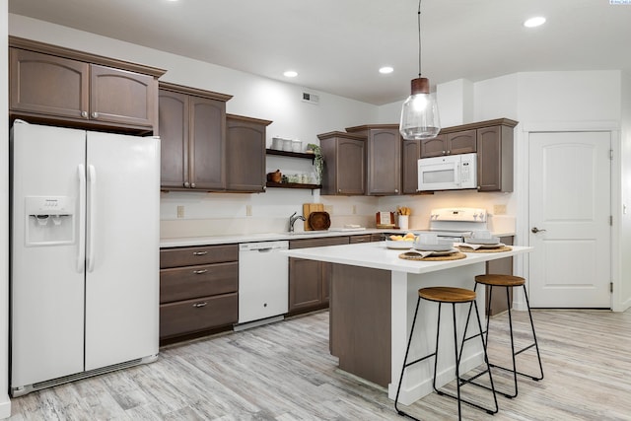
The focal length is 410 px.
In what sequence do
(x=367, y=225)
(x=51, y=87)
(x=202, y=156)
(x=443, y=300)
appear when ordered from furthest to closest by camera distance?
(x=367, y=225) > (x=202, y=156) > (x=51, y=87) > (x=443, y=300)

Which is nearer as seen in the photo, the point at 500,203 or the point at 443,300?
the point at 443,300

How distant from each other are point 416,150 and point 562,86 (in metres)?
1.77

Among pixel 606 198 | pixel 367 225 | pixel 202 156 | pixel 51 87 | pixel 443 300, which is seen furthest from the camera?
pixel 367 225

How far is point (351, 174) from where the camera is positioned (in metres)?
5.39

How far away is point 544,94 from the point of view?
15.7 feet

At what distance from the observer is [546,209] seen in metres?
4.80

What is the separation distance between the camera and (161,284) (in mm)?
3379

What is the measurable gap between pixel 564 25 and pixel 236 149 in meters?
3.17

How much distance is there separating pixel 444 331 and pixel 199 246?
2123mm

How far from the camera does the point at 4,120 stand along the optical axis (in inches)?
93.2

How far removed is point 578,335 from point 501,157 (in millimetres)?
1954

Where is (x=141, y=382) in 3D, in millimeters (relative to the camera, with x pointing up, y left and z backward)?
(-1167, 1184, -2812)

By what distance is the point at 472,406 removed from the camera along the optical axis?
243 centimetres

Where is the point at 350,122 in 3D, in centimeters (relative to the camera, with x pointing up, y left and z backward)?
(126, -50, -591)

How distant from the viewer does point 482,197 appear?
16.6 feet

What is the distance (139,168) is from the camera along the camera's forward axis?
3027 mm

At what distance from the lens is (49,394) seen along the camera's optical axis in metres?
2.63

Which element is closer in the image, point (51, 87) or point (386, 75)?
point (51, 87)

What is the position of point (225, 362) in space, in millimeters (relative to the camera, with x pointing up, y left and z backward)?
(-1163, 691, -3166)

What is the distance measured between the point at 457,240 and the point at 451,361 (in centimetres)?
192

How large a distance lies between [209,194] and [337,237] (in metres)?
1.51

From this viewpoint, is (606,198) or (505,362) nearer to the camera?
(505,362)
